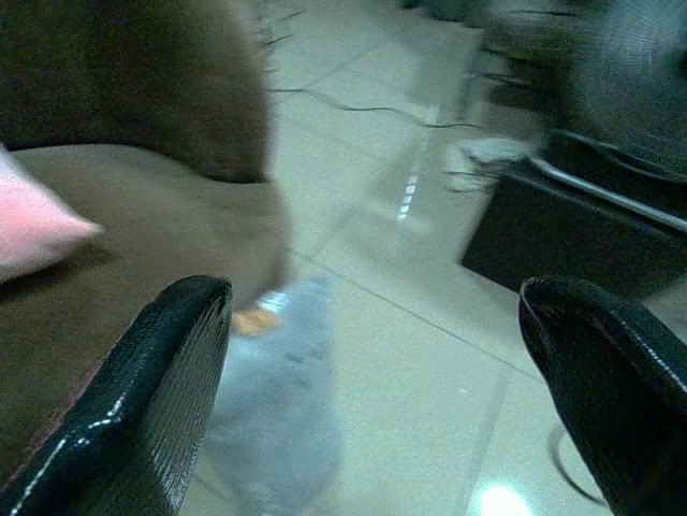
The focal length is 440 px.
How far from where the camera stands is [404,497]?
77.9cm

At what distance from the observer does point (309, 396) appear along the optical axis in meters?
0.57

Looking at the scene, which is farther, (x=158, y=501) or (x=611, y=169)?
(x=611, y=169)

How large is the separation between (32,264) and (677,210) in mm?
1090

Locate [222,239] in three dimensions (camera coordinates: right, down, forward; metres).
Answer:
(-0.174, -0.024, 0.637)

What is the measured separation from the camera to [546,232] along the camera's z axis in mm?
959

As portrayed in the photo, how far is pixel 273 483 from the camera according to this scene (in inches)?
23.29

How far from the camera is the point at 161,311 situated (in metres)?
0.07

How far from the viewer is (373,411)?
2.847 ft

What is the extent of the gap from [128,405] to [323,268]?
1032 millimetres

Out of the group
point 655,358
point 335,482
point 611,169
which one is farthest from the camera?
point 611,169

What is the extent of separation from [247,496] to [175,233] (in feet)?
1.22

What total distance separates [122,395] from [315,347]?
0.53m

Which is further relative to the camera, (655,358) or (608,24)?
(608,24)

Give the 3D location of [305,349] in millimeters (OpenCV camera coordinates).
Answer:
(-47, 121, 561)

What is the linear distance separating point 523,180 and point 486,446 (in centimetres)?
55.0

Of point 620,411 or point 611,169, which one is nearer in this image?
point 620,411

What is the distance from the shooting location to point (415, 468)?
0.81m

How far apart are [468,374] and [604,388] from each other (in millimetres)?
930

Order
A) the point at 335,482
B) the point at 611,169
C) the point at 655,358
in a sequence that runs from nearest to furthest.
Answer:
the point at 655,358
the point at 335,482
the point at 611,169

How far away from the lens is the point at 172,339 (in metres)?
0.07

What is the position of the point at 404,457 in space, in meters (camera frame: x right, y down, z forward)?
(0.117, 0.380, 0.821)

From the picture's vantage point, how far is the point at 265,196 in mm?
736
